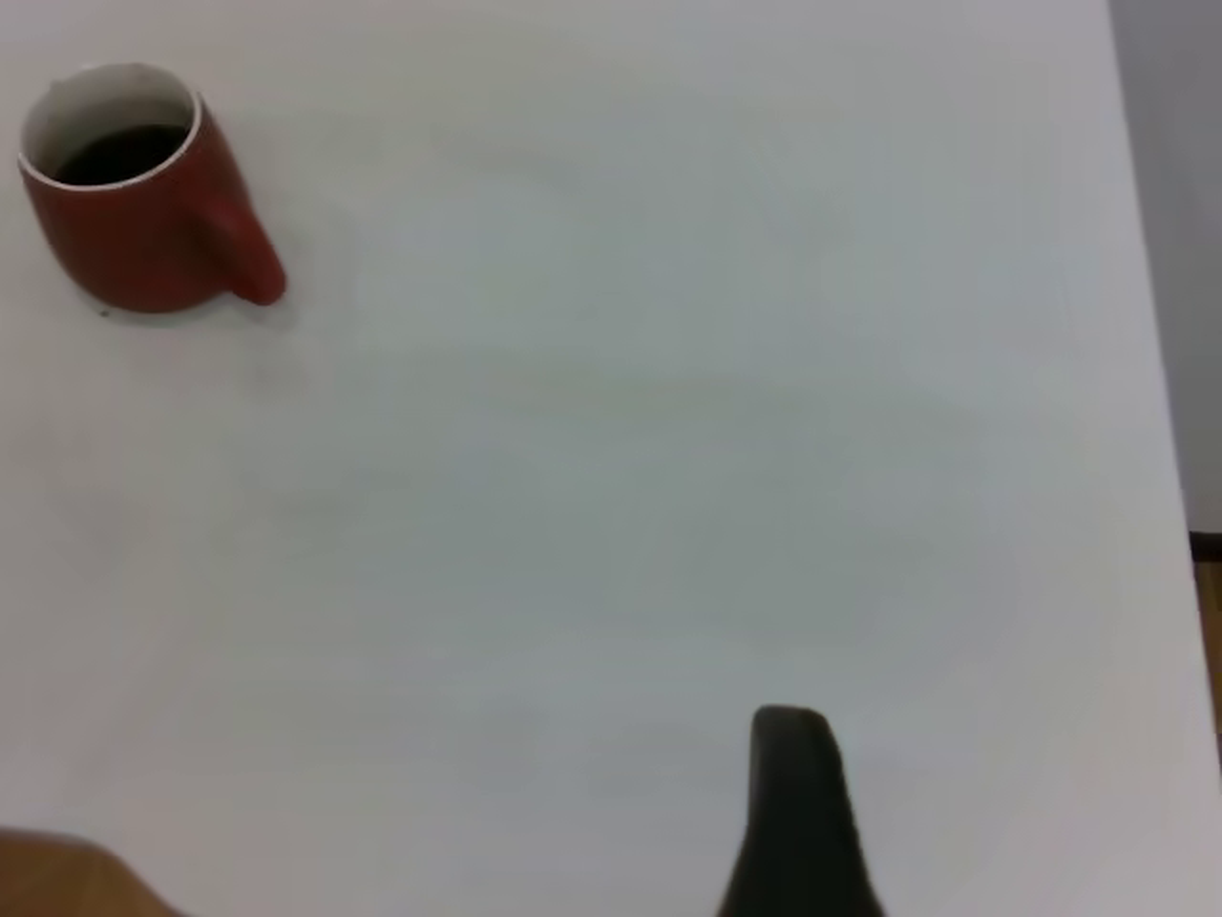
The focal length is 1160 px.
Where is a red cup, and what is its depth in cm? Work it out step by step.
Location: (134, 218)
Edges: (48, 244), (235, 161)
Size in pixels = sqrt((235 - 48)**2 + (244 - 161)**2) = 205 px
Actual size ~ 9.4 cm
Depth = focal length * actual size / size in pixels = 1160 * 9.4 / 205 = 53.2 cm
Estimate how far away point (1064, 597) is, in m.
0.53
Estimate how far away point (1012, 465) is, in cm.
55.8
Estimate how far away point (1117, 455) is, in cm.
56.3
